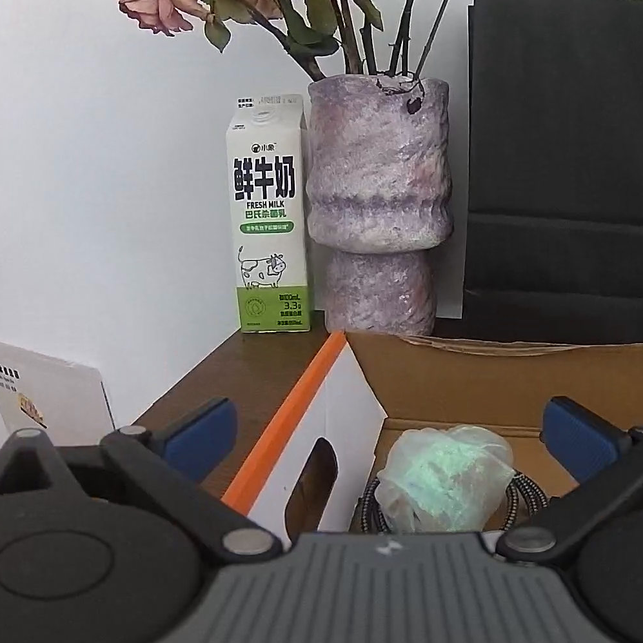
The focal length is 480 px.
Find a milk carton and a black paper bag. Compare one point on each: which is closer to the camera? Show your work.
Milk carton: pixel (264, 137), depth ≈ 40.8 cm
Black paper bag: pixel (611, 113), depth ≈ 33.8 cm
Compare the depths: 33.8 < 40.8
Closer: black paper bag
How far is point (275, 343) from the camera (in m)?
0.440
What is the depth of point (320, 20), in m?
0.362
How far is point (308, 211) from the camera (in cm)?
43.6
